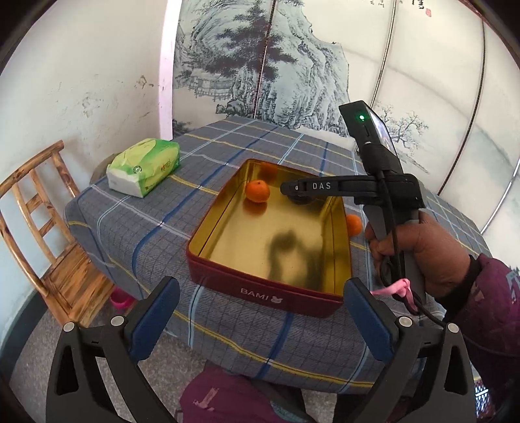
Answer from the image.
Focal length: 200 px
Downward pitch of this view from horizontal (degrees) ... 39°
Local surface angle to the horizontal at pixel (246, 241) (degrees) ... 2°
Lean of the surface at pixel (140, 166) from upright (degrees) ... 56°
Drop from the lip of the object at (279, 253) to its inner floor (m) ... 0.048 meters
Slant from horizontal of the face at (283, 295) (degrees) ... 89°
